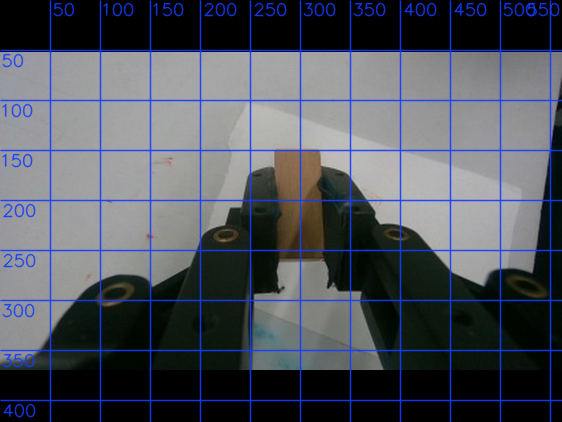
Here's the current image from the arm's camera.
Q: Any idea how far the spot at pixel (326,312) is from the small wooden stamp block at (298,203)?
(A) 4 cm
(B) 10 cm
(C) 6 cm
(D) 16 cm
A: (C)
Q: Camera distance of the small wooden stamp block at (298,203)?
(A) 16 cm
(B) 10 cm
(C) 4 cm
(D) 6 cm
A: (B)
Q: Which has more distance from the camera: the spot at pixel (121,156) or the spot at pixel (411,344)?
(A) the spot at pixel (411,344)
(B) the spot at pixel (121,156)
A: (B)
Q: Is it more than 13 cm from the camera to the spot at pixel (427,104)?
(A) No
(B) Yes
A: (B)
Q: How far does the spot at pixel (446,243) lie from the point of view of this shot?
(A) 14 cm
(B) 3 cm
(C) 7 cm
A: (A)
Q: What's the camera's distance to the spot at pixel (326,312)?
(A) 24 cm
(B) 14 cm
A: (B)
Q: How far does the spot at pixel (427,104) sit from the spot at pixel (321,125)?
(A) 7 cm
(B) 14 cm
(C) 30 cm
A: (A)
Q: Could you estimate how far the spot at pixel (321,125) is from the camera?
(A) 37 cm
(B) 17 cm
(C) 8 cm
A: (B)
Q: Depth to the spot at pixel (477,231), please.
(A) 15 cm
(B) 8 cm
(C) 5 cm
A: (A)
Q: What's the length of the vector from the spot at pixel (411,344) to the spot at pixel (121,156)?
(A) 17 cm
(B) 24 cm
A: (A)
